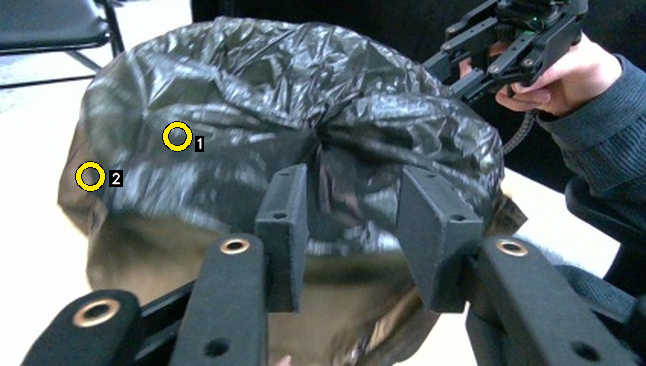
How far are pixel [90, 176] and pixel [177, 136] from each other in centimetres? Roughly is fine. 4 cm.
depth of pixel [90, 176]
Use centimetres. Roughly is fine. 16 cm.
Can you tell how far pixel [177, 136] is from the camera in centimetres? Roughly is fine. 16 cm.
